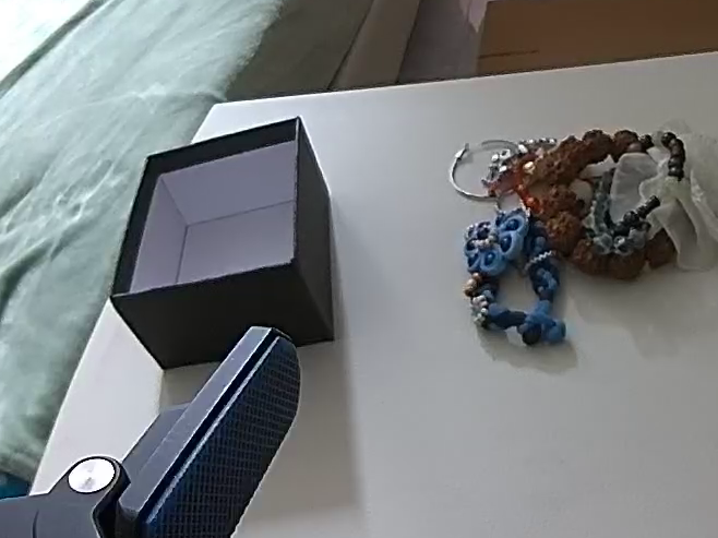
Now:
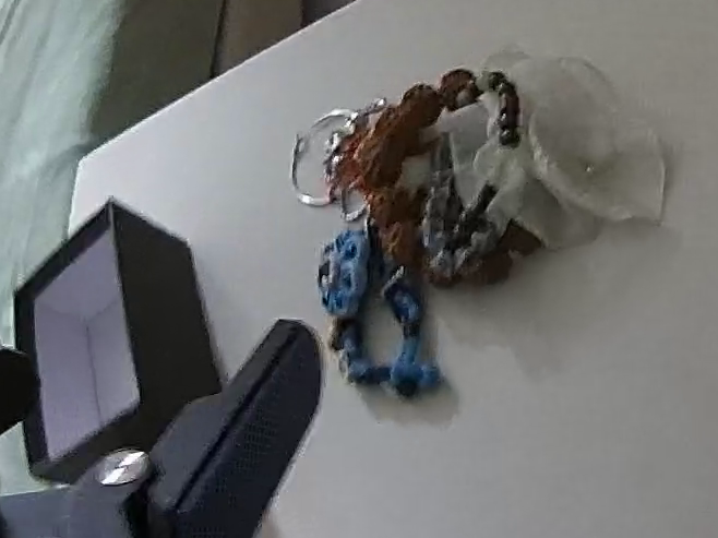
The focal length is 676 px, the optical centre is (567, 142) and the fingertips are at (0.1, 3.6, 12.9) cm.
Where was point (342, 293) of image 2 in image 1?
[495, 253]
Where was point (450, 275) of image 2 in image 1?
[606, 254]
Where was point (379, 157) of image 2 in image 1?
[561, 165]
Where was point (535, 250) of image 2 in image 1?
[663, 265]
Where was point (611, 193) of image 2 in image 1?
out of view
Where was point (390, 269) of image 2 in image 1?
[539, 249]
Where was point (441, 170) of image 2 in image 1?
[602, 193]
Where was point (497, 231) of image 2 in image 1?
[649, 234]
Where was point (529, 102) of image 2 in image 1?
[691, 158]
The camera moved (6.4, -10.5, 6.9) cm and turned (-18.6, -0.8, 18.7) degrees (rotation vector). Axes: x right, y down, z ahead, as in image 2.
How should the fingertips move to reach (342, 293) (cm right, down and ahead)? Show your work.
In image 1: (495, 253)
Lens distortion: significant, but it mostly cancels in the depth
Corrected for the turn = (495, 253) rotated by (18.6, 0.8, -18.7) degrees = (508, 51)
Shift in y = 51 - 293 = -242 px
Pixels from centre = 51 - 142 = -91 px
Depth = (focal length · move down - pixels from centre · move ahead) / shift = (676 · (-10.5) - (-91) · 6.9) / (-242) = (-7098 - (-627.9)) / (-242) = -6470.1 / (-242) = 26.7 cm
Right of the camera ≈ -9.4 cm
Down from the camera ≈ 6.3 cm
Offset = (right, down, depth) - fingertips = (-9.4, 6.3, 26.7) - (0.1, 3.6, 12.9) = (-9.5, 2.7, 13.8) cm
If I closed now, would that point be between the fingertips? no
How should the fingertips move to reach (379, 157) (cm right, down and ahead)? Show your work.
In image 1: (561, 165)
Lens distortion: small
Corrected for the turn = (561, 165) rotated by (18.6, 0.8, -18.7) degrees = (541, -57)
Shift in y = -57 - 157 = -214 px
Pixels from centre = -57 - 142 = -199 px
Depth = (focal length · move down - pixels from centre · move ahead) / shift = (676 · (-10.5) - (-199) · 6.9) / (-214) = (-7098 - (-1373.1)) / (-214) = -5724.9 / (-214) = 26.8 cm
Right of the camera ≈ -7.7 cm
Down from the camera ≈ 0.6 cm
Offset = (right, down, depth) - fingertips = (-7.7, 0.6, 26.8) - (0.1, 3.6, 12.9) = (-7.8, -3.0, 13.9) cm
If I closed now, would that point be between the fingertips? no
